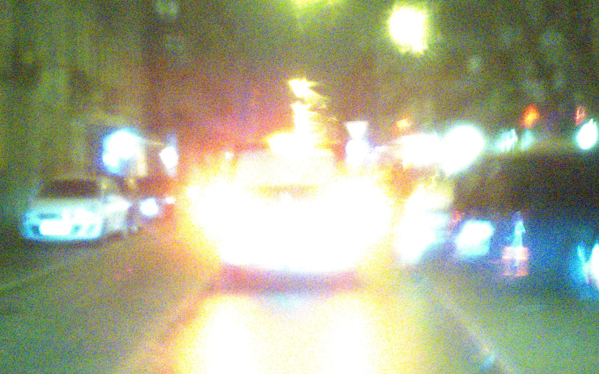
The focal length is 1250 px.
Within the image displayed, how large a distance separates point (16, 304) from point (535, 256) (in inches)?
237

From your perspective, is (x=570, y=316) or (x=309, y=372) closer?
(x=309, y=372)

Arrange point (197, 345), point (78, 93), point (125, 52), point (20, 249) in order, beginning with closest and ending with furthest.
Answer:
point (197, 345), point (20, 249), point (78, 93), point (125, 52)

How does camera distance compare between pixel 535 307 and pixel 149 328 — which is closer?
pixel 149 328

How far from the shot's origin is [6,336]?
37.6ft

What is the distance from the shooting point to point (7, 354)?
33.9 feet

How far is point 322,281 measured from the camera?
15.9 meters

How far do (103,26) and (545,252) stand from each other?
35.6 m

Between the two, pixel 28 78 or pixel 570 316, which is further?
pixel 28 78

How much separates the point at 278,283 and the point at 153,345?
207 inches

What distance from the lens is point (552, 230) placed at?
1451 cm

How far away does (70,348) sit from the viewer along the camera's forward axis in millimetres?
10763

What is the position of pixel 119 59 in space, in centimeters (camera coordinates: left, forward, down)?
(775, 5369, -544)

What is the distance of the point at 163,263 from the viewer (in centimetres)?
2138

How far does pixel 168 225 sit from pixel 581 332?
29.8 metres

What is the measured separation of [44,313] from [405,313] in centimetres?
385

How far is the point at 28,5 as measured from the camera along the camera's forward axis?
3652cm

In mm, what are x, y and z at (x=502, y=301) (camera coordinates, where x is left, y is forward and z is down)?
(-2336, 14300, 1316)

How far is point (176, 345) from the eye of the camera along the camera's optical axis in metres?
10.8

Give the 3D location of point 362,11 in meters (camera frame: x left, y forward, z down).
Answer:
(-2.56, 50.48, -7.06)

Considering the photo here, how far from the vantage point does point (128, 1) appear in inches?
2128

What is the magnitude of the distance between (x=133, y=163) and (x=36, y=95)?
19.2 m

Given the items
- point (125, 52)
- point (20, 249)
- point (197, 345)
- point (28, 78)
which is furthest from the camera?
point (125, 52)
